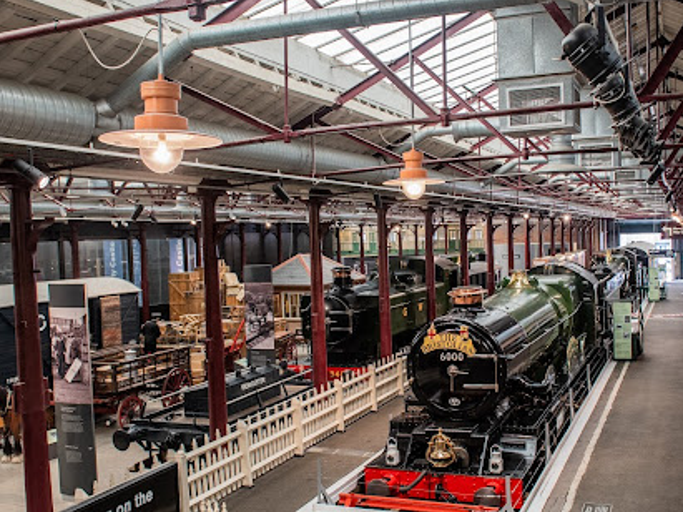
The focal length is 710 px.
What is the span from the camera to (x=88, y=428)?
1114 centimetres

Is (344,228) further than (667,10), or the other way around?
(344,228)

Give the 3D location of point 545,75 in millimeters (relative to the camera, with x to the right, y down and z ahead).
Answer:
(3051, -2686, 10437)

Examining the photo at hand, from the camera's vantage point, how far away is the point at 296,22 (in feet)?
22.6

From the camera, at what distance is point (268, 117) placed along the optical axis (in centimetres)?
1407

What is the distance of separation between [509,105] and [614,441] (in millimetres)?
6753

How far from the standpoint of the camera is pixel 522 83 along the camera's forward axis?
422 inches

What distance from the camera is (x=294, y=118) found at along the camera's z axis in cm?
1424

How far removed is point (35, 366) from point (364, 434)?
22.9 ft

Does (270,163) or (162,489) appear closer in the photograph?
(162,489)

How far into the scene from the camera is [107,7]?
865 centimetres

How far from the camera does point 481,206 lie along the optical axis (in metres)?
27.6

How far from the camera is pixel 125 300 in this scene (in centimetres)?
2310

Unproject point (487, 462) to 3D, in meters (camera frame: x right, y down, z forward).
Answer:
(2.19, 3.10, 10.39)

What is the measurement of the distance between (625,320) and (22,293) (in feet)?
56.7

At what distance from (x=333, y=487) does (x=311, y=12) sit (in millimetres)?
7465

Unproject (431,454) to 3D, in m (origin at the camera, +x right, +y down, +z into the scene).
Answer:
(1.33, 2.93, 10.31)

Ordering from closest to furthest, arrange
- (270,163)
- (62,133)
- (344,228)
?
(62,133) < (270,163) < (344,228)

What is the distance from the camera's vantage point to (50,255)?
35.6 meters

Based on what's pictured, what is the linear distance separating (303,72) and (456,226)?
140 ft

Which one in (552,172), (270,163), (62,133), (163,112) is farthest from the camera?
(552,172)

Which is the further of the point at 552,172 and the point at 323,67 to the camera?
the point at 552,172

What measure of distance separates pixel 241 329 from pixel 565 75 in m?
15.6
